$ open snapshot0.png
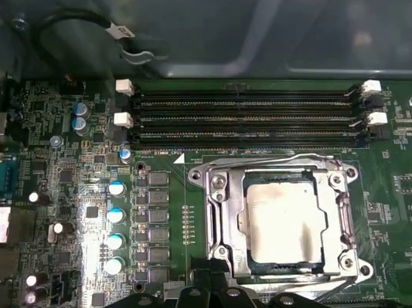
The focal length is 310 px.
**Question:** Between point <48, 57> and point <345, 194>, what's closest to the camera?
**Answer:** Point <48, 57>, by the look of it.

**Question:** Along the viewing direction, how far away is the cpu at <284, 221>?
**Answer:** I'd estimate 17.2 centimeters.

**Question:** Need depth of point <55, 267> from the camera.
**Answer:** That's 16.1 centimeters.

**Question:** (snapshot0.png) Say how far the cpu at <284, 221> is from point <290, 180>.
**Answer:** It's about 2.4 centimeters.

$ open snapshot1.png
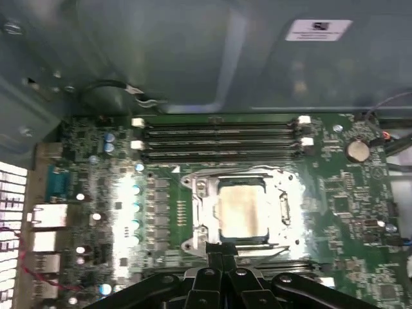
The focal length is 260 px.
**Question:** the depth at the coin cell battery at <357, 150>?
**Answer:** Around 23.7 centimeters.

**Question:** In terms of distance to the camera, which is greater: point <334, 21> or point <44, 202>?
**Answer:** Probably point <44, 202>.

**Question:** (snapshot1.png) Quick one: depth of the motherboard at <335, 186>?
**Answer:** Around 23.5 centimeters.

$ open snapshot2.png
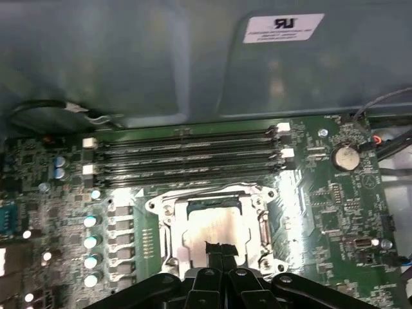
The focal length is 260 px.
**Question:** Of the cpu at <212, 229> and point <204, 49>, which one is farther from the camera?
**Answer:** The cpu at <212, 229> is further away.

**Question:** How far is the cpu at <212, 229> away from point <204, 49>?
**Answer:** The distance is about 12.7 centimeters.

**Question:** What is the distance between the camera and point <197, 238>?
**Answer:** Estimated at 18.9 centimeters.

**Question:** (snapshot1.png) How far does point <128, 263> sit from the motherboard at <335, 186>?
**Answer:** 19.6 centimeters

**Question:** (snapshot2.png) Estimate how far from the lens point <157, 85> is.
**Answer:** 15.1 centimeters or so.

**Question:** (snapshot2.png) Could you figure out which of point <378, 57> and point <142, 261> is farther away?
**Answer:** Point <142, 261> is further.

